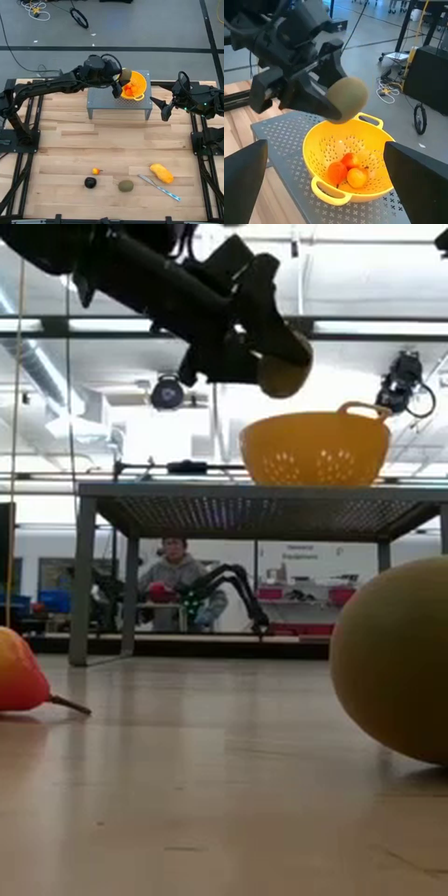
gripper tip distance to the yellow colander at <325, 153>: 259 mm
